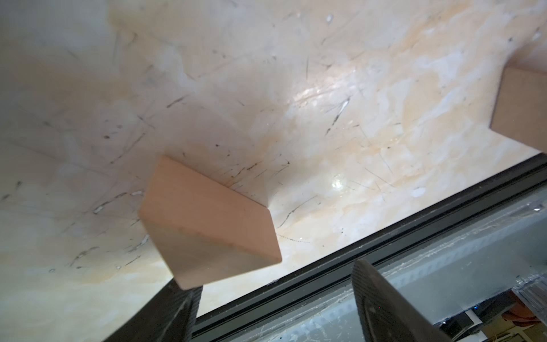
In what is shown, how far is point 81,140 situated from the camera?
0.211 ft

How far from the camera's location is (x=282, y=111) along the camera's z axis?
0.078 meters

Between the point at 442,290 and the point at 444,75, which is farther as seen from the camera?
the point at 442,290

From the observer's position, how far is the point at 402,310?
0.211 ft

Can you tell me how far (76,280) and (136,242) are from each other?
3.8cm

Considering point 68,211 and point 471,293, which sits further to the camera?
point 471,293

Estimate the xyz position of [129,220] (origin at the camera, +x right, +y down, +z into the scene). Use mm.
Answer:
(-66, 24, 86)

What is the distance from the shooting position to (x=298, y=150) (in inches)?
3.54

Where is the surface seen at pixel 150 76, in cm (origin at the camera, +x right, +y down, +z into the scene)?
(-3.9, -2.6, 6.0)

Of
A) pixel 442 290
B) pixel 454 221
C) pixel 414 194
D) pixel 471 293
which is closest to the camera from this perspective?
pixel 414 194

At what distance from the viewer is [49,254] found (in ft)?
0.278

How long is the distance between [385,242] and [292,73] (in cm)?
16.1

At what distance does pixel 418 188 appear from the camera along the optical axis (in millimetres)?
134

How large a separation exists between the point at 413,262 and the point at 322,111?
0.636ft

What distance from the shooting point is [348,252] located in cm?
15.5

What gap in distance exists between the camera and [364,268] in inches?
3.38

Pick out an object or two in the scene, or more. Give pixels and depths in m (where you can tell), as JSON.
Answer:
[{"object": "tan block", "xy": [207, 225]}, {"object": "table", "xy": [295, 89], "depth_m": 0.074}]

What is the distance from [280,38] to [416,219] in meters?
0.165
